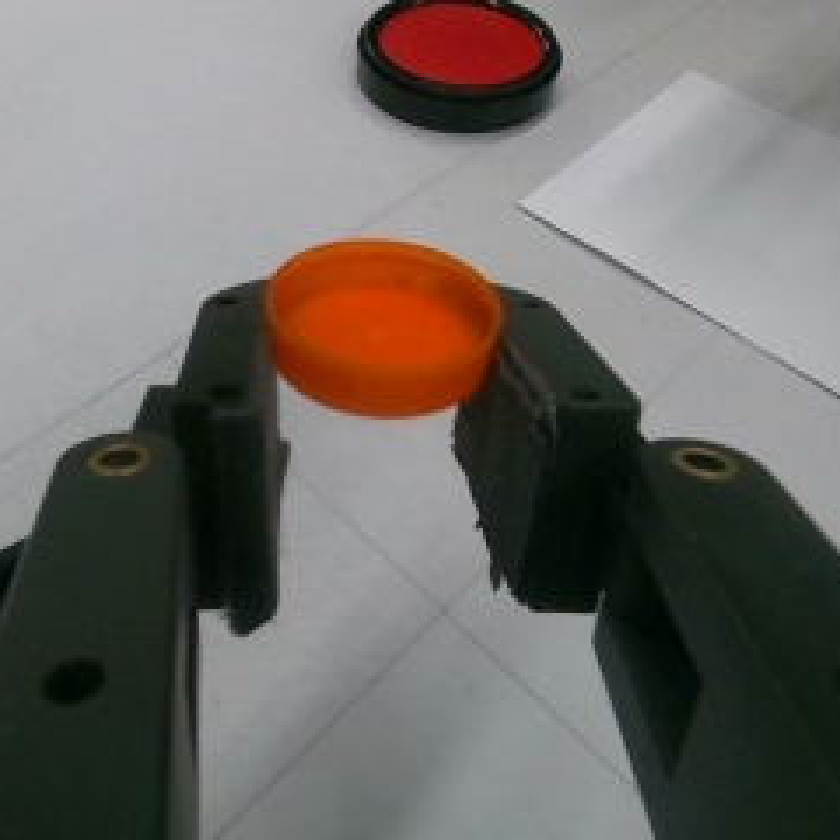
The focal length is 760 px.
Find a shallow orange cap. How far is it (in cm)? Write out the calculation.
Position in the image: (383, 323)
Edges: (271, 329), (498, 329)
Apparent size = 498 - 271 = 227 px
Real size: about 3.1 cm
Distance from the camera = focal length * real size / apparent size = 760 * 3.1 / 227 = 10.4 cm
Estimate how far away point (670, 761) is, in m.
0.070
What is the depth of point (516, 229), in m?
0.222
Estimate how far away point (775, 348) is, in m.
0.196
